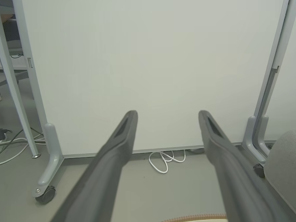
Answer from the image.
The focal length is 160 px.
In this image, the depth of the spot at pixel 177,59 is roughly 63.9 cm.
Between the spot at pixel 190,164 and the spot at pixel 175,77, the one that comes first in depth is the spot at pixel 175,77.
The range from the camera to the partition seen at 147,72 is 66.1 cm.
